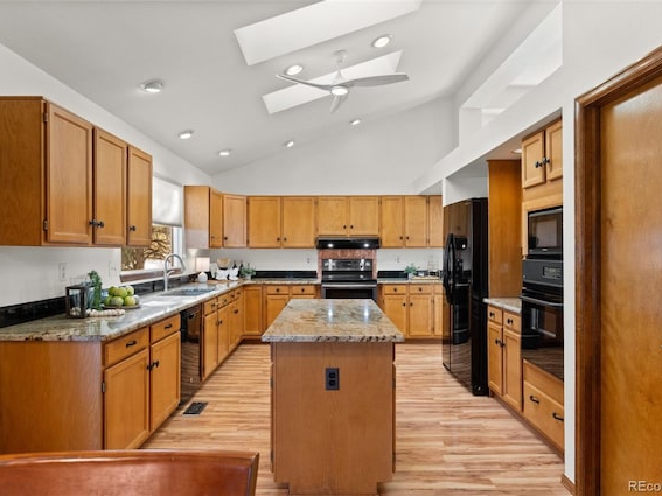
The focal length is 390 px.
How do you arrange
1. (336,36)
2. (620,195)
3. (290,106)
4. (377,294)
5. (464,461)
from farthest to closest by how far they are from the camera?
(377,294) → (290,106) → (336,36) → (464,461) → (620,195)

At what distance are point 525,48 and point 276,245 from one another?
4.01m

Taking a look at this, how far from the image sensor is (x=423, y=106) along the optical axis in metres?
6.31

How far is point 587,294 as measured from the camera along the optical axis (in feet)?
6.84

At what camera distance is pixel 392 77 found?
10.4 ft

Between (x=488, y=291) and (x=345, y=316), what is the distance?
1.72 metres

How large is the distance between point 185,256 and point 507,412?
4124 mm

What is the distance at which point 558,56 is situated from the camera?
416 centimetres

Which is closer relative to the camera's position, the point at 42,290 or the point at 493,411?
the point at 42,290

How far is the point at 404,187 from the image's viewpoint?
6.33m

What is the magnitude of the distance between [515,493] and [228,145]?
462cm

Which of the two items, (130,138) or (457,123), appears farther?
(457,123)

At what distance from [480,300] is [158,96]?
11.1 ft

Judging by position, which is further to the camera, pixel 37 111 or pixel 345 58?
pixel 345 58

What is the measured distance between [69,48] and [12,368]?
1906 millimetres

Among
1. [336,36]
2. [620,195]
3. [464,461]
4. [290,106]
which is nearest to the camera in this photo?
[620,195]

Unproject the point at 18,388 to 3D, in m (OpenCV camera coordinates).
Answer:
(-1.62, 0.73, 2.02)

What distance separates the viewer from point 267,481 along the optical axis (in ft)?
7.47

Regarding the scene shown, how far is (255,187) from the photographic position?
6.33m

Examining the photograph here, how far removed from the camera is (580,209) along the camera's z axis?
6.90ft

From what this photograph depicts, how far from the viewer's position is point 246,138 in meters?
5.03

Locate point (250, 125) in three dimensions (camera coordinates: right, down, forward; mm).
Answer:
(-950, -1444, 4604)

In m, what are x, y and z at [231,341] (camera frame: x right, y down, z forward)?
(-1.24, 1.17, 4.88)
